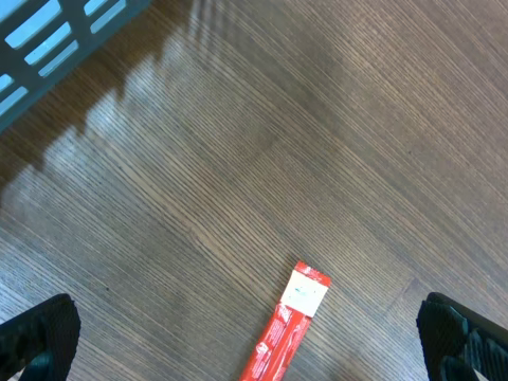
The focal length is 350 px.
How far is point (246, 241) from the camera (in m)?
0.25
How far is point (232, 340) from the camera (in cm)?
24.9
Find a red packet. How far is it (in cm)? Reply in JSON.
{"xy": [307, 287], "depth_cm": 25.5}
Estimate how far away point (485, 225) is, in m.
0.30
